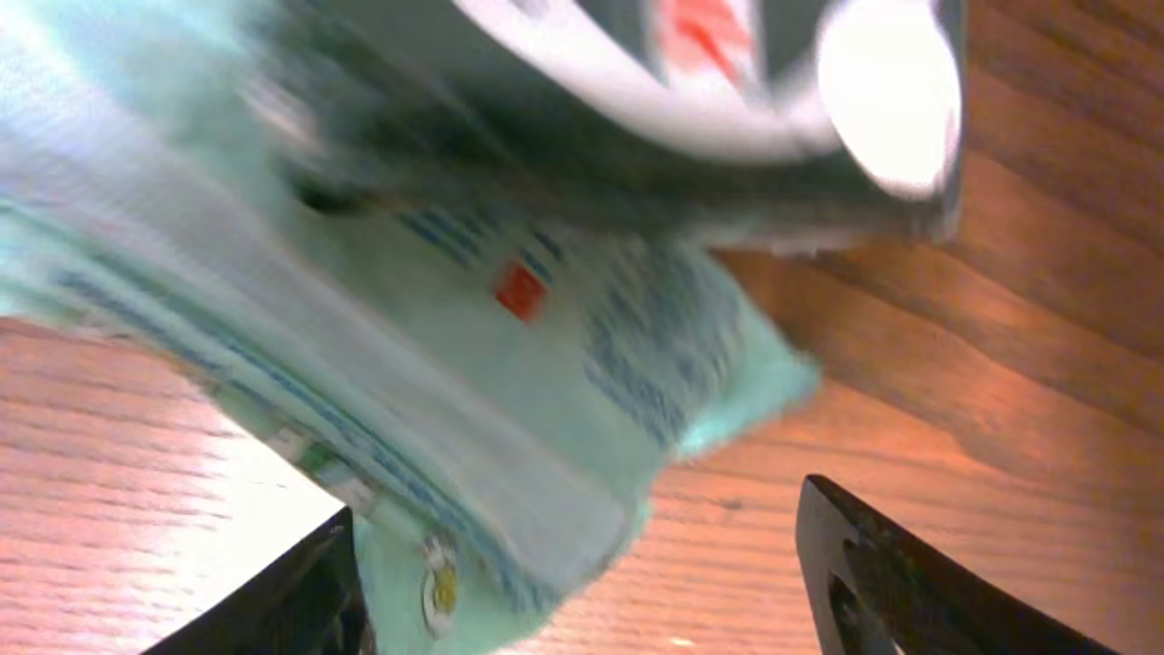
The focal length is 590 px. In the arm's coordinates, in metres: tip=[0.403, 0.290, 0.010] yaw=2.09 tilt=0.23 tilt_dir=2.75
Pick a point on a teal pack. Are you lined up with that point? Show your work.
Teal pack: at (479, 362)
Where the gripper would land: (565, 503)
Offset right in the image ≈ -0.014 m
Offset up in the image ≈ 0.029 m
Image right, in the arm's axes = (cos(yaw), sin(yaw)) = (cos(2.09), sin(2.09)) = (-0.496, 0.868)
Image up, in the arm's axes = (-sin(yaw), cos(yaw)) = (-0.868, -0.496)
Move = offset right · image right + offset up · image up = -0.014 · (-0.496, 0.868) + 0.029 · (-0.868, -0.496) = (-0.018, -0.027) m
New position = tip + move = (0.403, 0.290) + (-0.018, -0.027) = (0.385, 0.263) m
Length of the move = √((-0.018)² + (-0.027)²) = 0.032 m
Lined up (within 0.02 m)? 0.032 ≥ 0.02, so no
